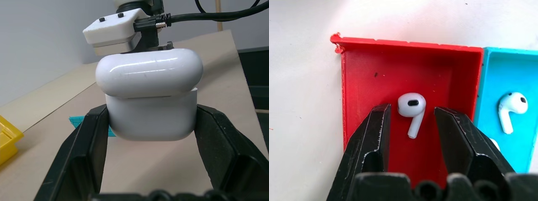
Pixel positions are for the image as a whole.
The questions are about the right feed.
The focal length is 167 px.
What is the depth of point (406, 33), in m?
0.107
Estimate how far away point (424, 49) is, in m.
0.084
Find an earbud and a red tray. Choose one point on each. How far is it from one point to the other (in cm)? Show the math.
Earbud: pixel (410, 109), depth ≈ 9.9 cm
Red tray: pixel (359, 79), depth ≈ 10.3 cm
Offset across the image ≈ 3.7 cm
Depth offset = 10.3 - 9.9 = 0.4 cm
Total distance = √(offset across the image² + depth offset²) = √(3.7² + 0.4²) = 3.7 cm
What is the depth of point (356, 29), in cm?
10.3
